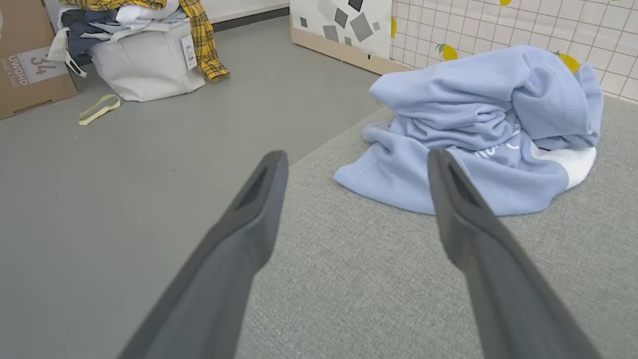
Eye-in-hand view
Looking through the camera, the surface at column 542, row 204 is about 276 mm away.
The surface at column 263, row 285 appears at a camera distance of 270 mm.
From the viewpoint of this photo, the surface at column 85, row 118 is 1165 mm away.
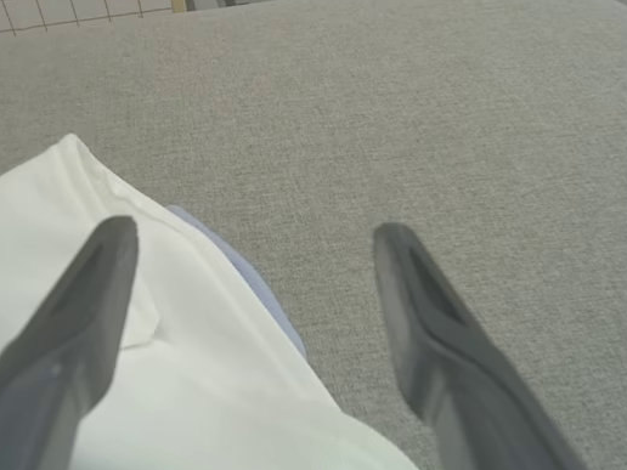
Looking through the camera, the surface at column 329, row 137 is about 290 mm away.
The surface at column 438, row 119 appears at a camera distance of 304 mm.
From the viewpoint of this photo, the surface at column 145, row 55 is 349 mm away.
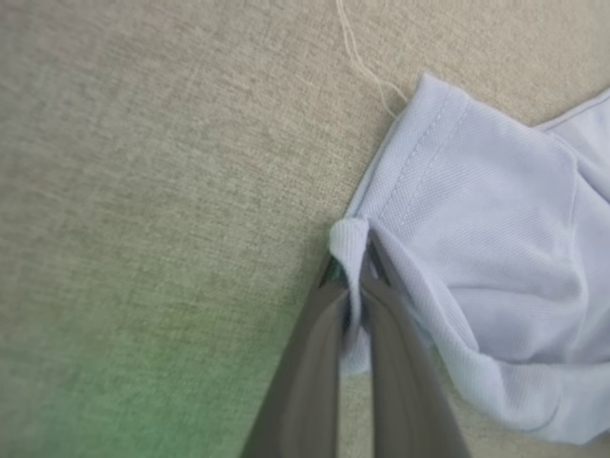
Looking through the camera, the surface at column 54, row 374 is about 82 mm away.
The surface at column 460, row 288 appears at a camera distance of 120 mm.
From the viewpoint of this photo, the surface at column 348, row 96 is 99 mm away.
